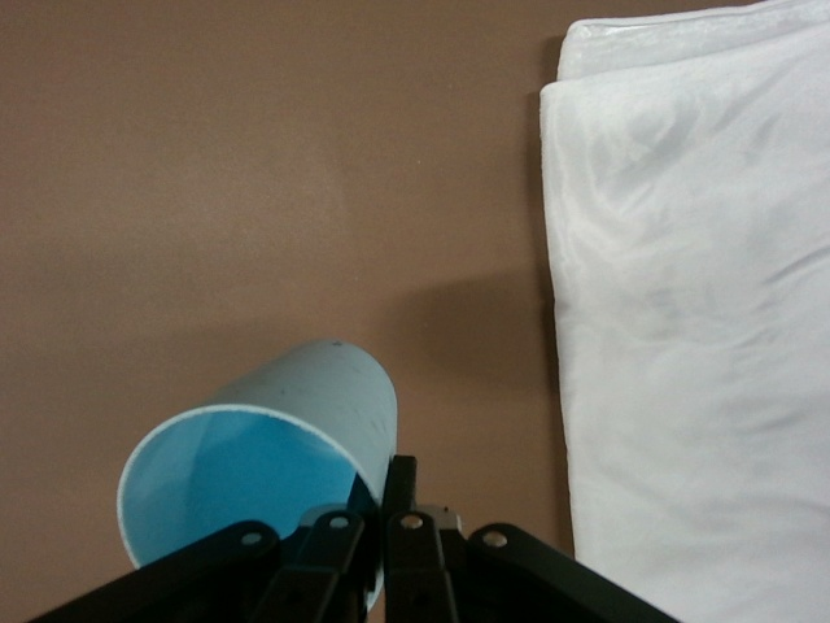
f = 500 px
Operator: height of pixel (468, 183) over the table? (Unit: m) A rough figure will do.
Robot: 0.00 m
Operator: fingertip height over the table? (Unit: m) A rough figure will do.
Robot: 0.15 m
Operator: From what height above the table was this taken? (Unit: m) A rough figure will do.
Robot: 0.29 m
